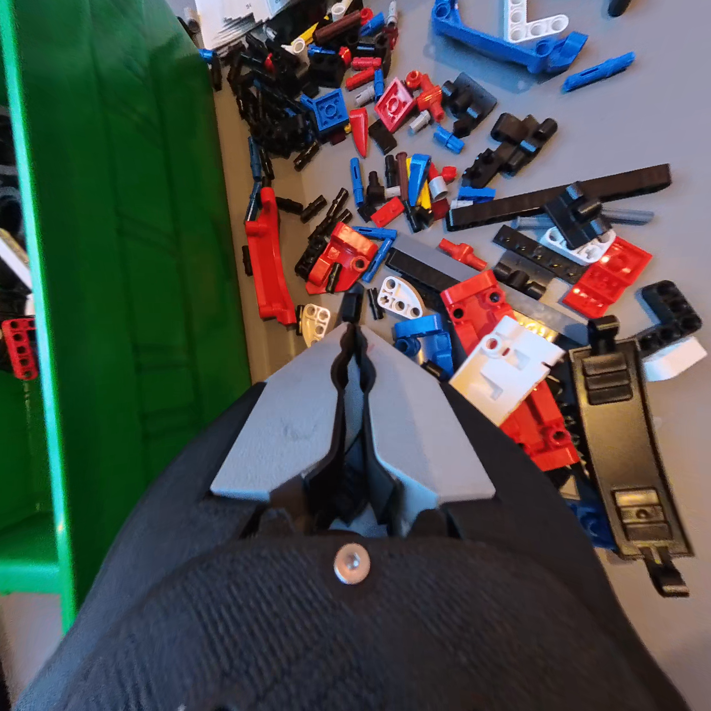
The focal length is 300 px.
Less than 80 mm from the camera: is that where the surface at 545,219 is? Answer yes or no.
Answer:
No
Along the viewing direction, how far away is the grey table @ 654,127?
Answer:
About 127 mm
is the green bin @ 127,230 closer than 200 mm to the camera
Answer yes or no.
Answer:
Yes
